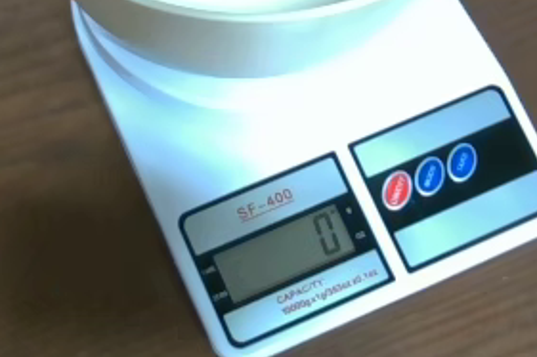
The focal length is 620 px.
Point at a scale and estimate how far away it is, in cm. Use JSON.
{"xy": [344, 176], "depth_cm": 24.1}
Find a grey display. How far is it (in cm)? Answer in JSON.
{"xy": [306, 243], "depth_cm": 23.7}
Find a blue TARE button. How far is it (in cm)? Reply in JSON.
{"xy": [463, 157], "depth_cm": 24.3}
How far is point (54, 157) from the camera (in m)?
0.267
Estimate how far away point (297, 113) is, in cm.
24.5
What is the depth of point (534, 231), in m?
0.240
